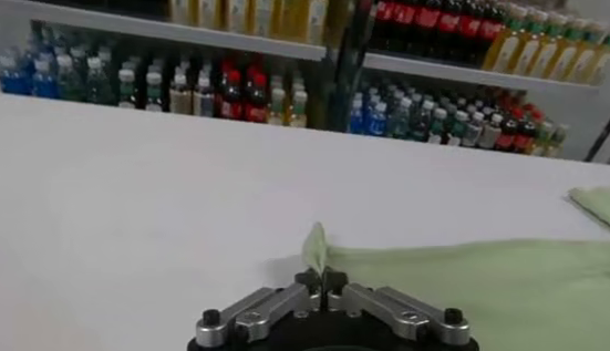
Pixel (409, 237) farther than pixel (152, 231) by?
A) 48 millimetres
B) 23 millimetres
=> A
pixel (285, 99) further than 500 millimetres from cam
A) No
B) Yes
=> B
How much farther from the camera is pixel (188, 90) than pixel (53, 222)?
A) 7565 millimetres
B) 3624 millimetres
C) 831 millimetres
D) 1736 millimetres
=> C
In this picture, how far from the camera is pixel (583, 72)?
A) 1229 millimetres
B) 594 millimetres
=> A
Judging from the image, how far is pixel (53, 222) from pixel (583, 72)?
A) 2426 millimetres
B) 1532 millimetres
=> B
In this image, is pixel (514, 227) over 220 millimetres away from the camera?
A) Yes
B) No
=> A
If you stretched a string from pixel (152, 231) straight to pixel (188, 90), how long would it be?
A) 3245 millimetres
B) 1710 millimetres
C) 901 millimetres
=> C
